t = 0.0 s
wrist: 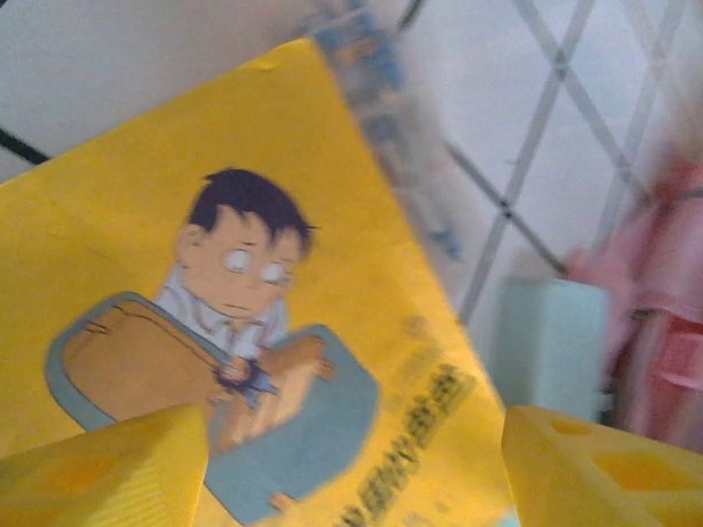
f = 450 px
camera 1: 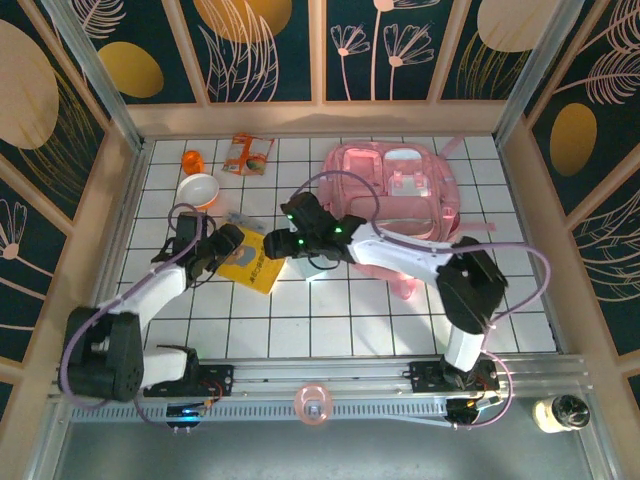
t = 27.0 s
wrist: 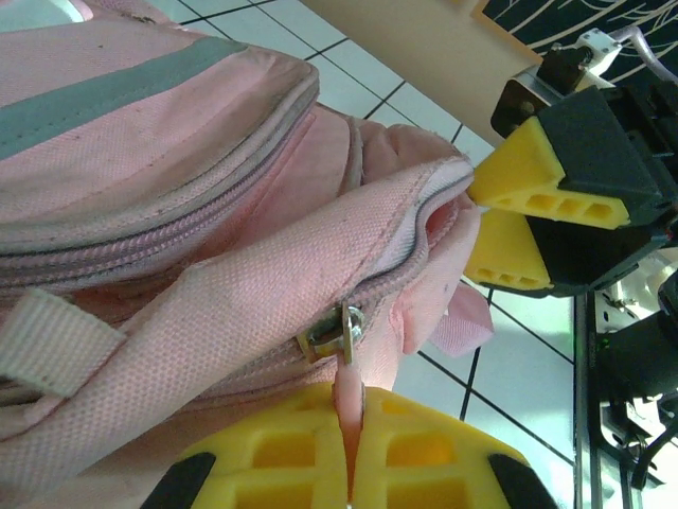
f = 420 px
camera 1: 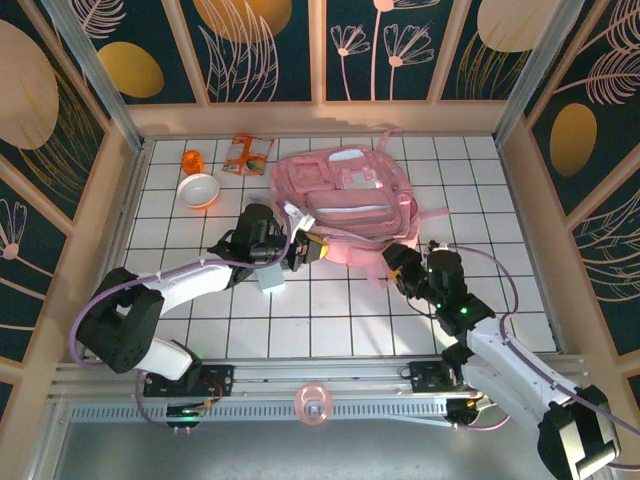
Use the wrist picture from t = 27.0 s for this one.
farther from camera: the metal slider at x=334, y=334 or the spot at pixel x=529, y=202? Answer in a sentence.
My answer is the spot at pixel x=529, y=202.

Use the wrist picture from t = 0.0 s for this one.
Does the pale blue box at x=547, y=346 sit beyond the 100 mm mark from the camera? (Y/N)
Y

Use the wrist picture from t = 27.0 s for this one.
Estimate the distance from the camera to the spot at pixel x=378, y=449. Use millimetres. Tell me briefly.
66 mm from the camera.

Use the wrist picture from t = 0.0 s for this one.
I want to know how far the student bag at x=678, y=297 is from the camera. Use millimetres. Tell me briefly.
Roughly 285 mm.

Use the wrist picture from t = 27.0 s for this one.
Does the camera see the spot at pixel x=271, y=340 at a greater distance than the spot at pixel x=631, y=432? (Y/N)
N

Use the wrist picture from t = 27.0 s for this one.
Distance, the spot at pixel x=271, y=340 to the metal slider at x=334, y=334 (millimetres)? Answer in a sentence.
It's about 14 mm.

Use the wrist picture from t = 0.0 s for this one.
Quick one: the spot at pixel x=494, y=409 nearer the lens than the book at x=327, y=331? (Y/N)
N

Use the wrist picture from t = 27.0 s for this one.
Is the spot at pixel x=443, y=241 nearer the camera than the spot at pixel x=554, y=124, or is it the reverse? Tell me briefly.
Should be the spot at pixel x=443, y=241.

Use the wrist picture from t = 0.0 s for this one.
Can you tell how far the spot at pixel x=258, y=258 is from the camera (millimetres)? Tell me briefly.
Roughly 134 mm.

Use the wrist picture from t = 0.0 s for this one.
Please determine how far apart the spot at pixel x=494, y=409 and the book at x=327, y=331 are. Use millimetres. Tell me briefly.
Just about 89 mm.

